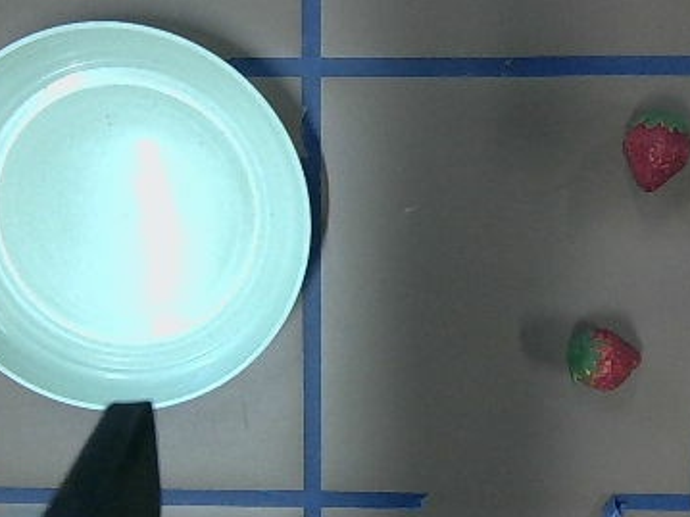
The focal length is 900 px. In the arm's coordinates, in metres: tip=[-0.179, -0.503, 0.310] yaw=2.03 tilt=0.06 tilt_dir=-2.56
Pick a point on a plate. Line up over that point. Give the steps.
Plate: pixel (116, 204)
Going straight down, the gripper lands at: (400, 194)
Offset right in the picture ≈ -0.146 m
Offset up in the picture ≈ -0.002 m
Picture right, in the arm's axes = (cos(yaw), sin(yaw)) = (cos(2.03), sin(2.03)) = (-0.443, 0.896)
Picture up, in the arm's axes = (-sin(yaw), cos(yaw)) = (-0.896, -0.443)
Move = offset right × picture right + offset up × picture up = -0.146 × (-0.443, 0.896) + (-0.002) × (-0.896, -0.443) = (0.066, -0.130) m
New position = tip + move = (-0.179, -0.503) + (0.066, -0.130) = (-0.113, -0.633) m
Length of the move = √(0.066² + (-0.130)²) = 0.146 m
Lined up already (within 0.02 m)? 0.146 ≥ 0.02, so no
